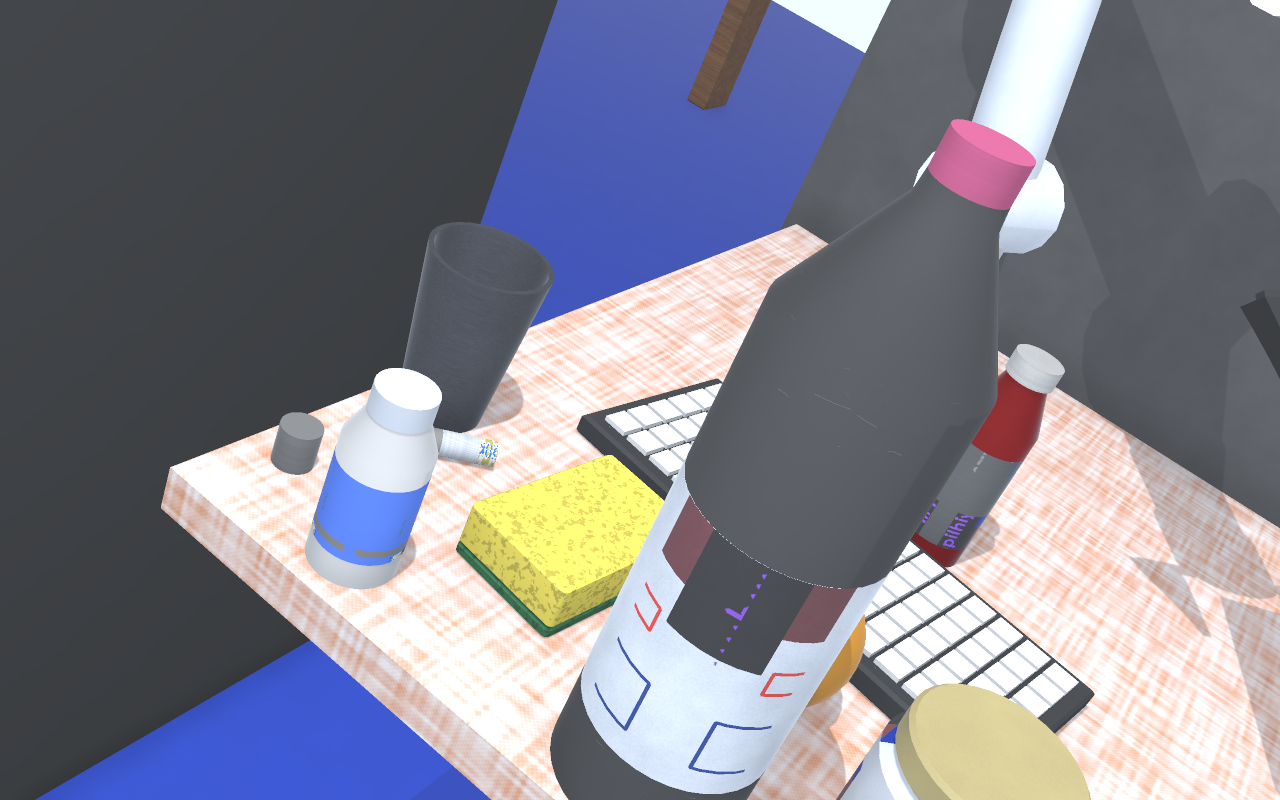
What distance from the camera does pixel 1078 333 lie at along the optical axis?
1068mm

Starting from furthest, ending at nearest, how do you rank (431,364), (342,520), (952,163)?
(431,364) → (342,520) → (952,163)

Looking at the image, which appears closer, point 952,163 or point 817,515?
point 952,163

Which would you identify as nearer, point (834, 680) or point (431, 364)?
point (834, 680)

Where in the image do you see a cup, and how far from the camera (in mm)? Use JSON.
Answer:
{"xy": [473, 315], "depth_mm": 673}

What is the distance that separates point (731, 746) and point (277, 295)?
0.793 meters

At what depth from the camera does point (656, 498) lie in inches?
27.14

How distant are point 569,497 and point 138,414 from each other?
599mm

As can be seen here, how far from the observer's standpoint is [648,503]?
2.241 ft

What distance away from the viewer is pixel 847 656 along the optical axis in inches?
23.87

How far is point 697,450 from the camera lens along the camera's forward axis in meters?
0.481

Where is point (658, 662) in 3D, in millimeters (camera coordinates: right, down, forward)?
(7, 100, 497)

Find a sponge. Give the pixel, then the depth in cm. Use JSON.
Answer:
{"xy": [561, 541], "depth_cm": 63.1}

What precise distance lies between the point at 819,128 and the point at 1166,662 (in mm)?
3529

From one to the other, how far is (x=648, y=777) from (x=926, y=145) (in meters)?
0.717

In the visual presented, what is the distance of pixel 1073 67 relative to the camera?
84.5cm

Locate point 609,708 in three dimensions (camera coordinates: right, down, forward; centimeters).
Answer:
(-1.2, 12.3, 52.1)

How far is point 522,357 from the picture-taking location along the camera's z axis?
0.818m

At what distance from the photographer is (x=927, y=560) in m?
0.767
